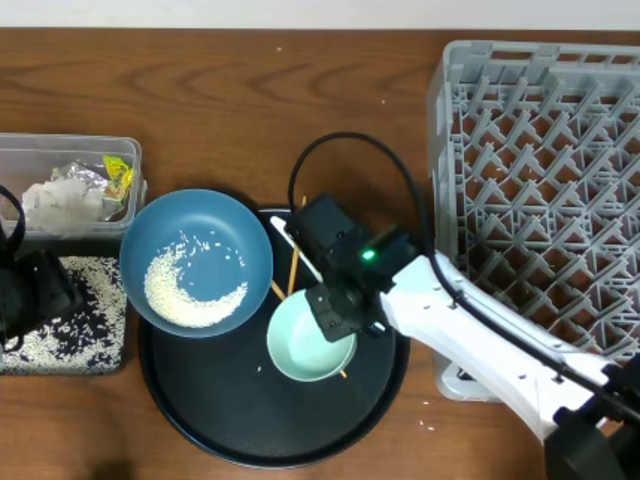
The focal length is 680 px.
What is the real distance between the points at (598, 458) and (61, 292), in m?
0.486
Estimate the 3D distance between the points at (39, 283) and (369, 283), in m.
0.324
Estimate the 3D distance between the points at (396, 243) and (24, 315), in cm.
34.4
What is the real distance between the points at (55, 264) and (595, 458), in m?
0.516
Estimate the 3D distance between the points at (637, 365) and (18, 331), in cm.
53.2
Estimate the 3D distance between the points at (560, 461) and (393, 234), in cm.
23.4
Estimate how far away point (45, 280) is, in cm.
66.6
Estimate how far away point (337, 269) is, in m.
0.606
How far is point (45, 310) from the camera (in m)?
0.665
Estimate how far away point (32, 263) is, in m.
0.666
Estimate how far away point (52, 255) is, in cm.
69.4
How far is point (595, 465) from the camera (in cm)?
42.0
